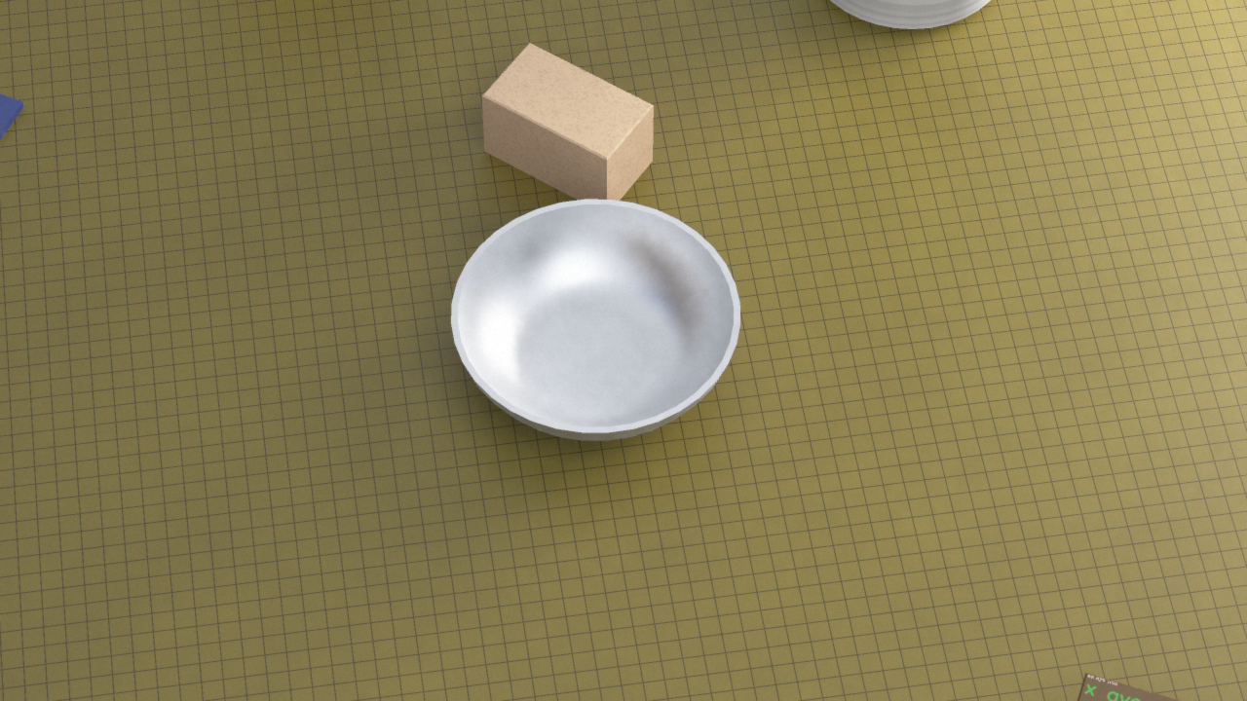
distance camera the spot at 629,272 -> 1.47 m, roughly.
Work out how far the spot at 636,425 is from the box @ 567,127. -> Approximately 0.16 m.
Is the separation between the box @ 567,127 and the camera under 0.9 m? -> No
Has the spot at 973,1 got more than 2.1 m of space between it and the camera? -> No
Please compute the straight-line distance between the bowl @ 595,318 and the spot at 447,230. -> They're about 0.09 m apart.
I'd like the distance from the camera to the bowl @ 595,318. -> The camera is 1.46 m from the bowl @ 595,318.
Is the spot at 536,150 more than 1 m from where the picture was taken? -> Yes
